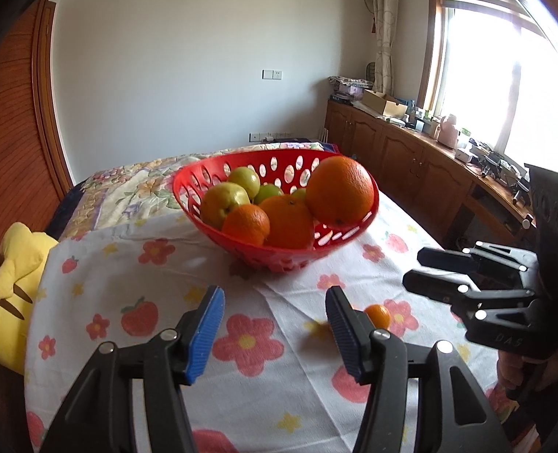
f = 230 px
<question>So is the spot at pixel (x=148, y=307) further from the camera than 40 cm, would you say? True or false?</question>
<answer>false</answer>
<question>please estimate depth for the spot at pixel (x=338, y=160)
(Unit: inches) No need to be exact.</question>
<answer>9 in</answer>
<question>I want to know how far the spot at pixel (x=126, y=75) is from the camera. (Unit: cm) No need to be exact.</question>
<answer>113 cm</answer>
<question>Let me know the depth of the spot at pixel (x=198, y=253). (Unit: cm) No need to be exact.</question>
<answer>28 cm</answer>
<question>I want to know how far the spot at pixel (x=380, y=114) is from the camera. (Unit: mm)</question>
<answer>1386 mm</answer>
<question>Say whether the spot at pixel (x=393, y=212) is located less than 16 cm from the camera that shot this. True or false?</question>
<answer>false</answer>
